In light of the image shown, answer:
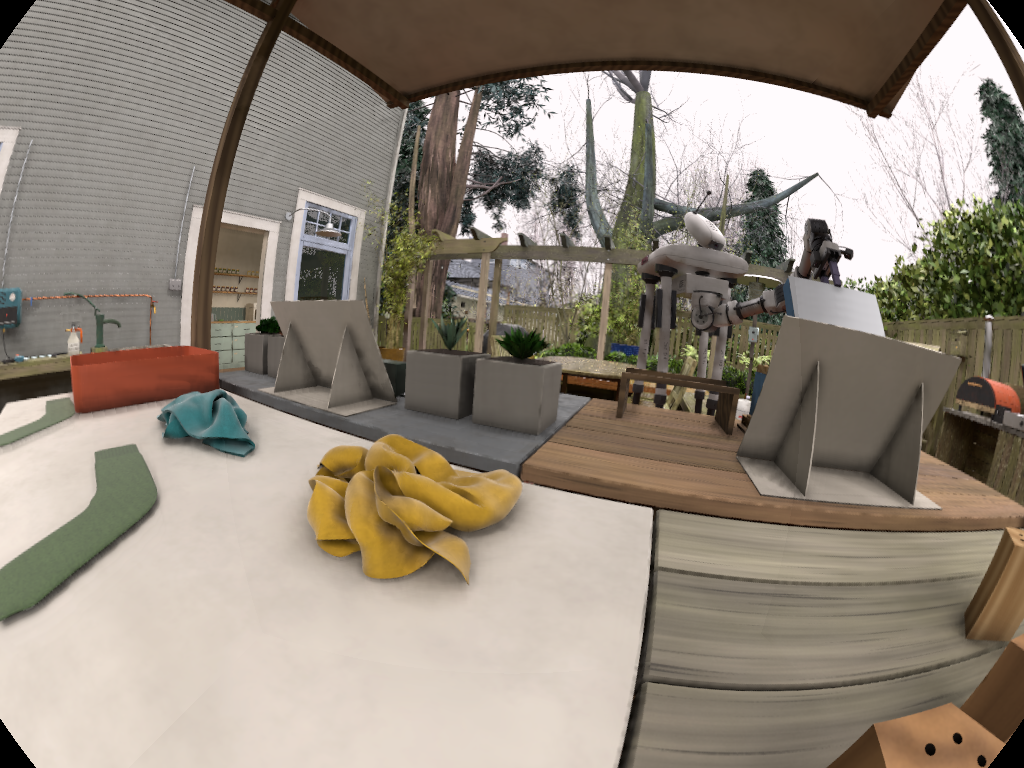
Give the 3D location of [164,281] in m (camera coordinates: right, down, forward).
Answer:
(-3.672, -1.083, 2.552)

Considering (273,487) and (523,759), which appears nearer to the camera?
(523,759)

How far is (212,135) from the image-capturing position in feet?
8.27

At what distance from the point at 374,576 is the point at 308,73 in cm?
618.0

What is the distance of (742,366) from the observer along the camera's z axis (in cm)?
638.0

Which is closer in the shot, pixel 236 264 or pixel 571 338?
pixel 236 264

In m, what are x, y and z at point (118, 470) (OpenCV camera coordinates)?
(-0.496, 0.109, 0.263)

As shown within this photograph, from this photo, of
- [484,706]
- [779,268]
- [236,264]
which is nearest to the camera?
[484,706]

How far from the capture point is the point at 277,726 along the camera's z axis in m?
0.10

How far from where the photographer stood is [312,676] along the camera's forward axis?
0.14m

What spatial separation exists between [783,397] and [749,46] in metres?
1.43

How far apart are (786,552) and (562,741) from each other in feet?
1.03

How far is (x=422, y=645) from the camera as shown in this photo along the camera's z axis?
0.617ft

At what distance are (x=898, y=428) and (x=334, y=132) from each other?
6.39m

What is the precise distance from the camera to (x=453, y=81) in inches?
53.64

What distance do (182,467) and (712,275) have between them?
5.799 feet

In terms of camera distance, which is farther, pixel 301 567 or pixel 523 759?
pixel 301 567

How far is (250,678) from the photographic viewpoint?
12.3cm

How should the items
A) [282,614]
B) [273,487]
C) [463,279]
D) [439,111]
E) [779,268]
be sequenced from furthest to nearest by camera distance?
[463,279] → [439,111] → [779,268] → [273,487] → [282,614]

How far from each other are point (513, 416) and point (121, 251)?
4.31m

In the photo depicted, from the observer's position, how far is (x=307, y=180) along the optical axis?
4.06 metres

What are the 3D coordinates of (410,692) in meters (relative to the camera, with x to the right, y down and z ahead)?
(-0.057, 0.172, 0.149)

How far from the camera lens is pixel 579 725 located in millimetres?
134
